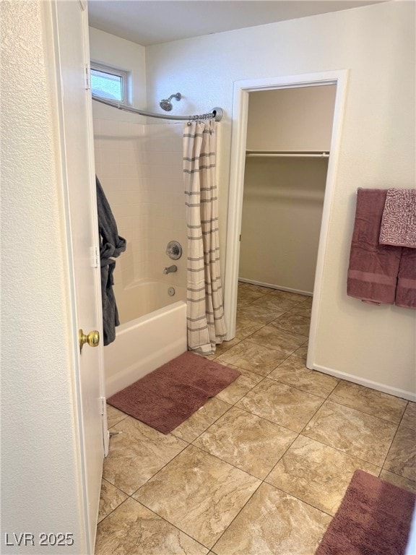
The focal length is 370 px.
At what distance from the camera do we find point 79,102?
1247mm

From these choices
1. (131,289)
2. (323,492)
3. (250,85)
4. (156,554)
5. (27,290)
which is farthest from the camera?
(131,289)

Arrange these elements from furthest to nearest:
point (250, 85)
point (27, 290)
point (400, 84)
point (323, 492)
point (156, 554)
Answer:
point (250, 85) > point (400, 84) > point (323, 492) > point (156, 554) > point (27, 290)

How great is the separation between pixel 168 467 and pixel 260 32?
2.79m

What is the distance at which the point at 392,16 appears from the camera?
2129mm

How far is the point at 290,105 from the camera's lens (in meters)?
4.00

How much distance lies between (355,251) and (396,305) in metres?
0.43

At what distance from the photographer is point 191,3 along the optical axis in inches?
89.3

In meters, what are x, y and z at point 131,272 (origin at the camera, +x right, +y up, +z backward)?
(-0.72, 0.04, -3.47)

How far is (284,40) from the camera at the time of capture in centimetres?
249

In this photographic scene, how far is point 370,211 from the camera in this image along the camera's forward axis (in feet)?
7.69

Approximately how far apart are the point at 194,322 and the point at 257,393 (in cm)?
75

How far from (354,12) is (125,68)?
1.81 meters

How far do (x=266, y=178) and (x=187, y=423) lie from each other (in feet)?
10.1

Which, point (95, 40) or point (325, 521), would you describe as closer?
point (325, 521)

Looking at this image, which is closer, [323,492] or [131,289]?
[323,492]

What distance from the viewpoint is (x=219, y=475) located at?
1.84 metres

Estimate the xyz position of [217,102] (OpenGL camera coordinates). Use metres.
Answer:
(0.08, 1.36, -2.89)

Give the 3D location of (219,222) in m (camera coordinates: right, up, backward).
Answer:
(0.09, 0.45, -3.07)

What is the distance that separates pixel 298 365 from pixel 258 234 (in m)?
2.11

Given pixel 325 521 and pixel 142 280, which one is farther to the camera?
pixel 142 280

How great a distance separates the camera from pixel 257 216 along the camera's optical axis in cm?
458

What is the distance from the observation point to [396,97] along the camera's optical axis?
7.22 feet
